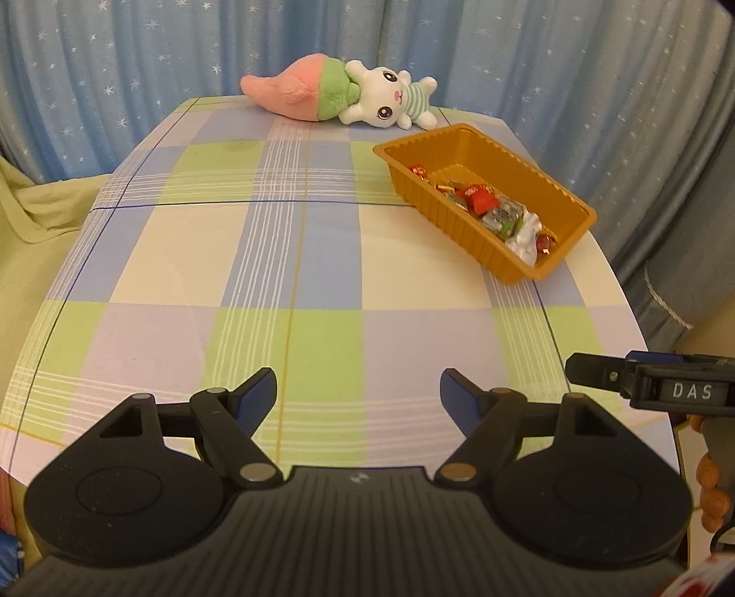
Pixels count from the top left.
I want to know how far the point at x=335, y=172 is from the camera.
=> 500 millimetres
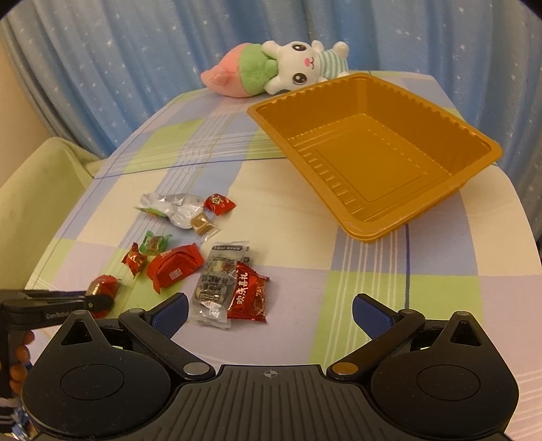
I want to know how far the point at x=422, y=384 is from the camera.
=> 45 millimetres
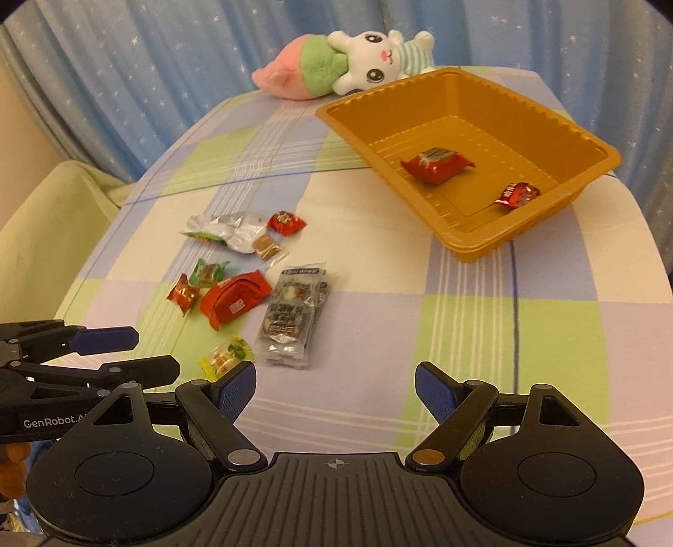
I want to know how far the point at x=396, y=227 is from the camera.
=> 285 millimetres
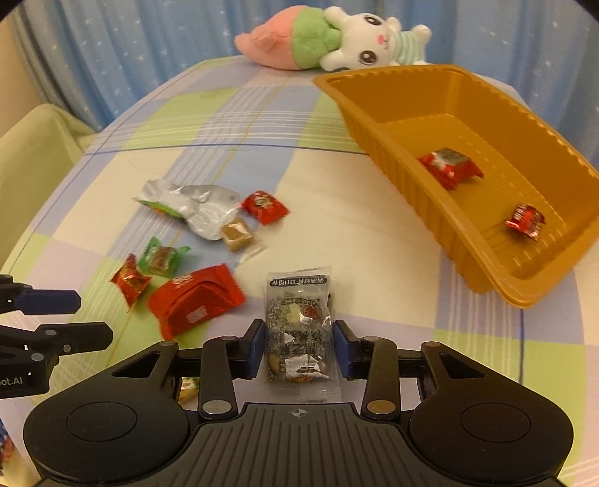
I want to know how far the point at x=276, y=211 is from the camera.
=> 226 millimetres
